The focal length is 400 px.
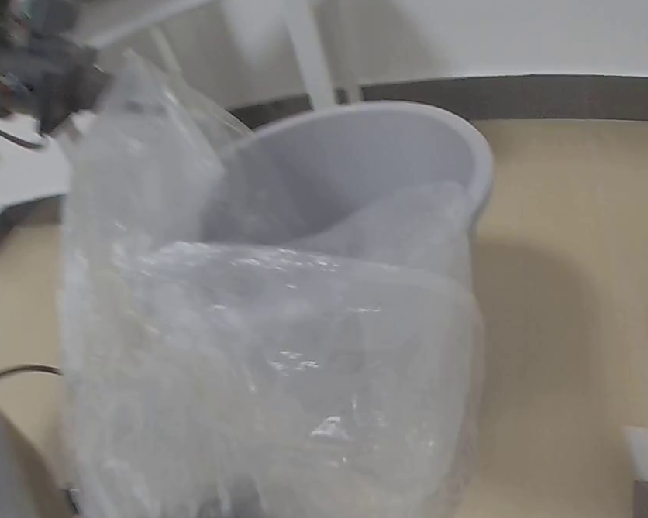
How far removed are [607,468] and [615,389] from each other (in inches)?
3.16

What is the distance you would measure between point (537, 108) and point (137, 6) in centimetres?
69.5

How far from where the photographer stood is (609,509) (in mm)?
225

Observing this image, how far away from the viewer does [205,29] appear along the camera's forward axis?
0.852m

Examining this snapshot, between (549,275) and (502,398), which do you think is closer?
(502,398)

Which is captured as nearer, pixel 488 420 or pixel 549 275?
pixel 488 420

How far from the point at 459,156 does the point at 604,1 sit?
0.607m

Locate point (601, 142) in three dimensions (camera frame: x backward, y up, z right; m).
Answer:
(-0.596, 0.225, 0.486)

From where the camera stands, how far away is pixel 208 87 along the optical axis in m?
0.955

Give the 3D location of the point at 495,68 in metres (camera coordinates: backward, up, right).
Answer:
(-0.691, 0.379, 0.312)

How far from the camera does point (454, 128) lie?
0.827ft

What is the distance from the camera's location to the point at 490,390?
34.5cm

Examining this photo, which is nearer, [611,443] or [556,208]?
[611,443]

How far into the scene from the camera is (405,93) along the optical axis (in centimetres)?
79.4

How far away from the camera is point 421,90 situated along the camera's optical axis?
0.779 m

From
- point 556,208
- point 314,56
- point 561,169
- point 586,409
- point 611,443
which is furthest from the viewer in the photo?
point 561,169

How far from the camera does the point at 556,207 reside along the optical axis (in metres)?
0.505

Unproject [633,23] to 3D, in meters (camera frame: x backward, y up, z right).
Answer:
(-0.517, 0.444, 0.514)

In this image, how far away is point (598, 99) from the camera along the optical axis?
2.080ft

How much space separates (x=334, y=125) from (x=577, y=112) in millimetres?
617

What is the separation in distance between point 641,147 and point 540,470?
2.007 ft

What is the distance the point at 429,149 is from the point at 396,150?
3.6cm

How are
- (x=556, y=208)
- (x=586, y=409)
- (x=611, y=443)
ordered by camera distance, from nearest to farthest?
1. (x=611, y=443)
2. (x=586, y=409)
3. (x=556, y=208)
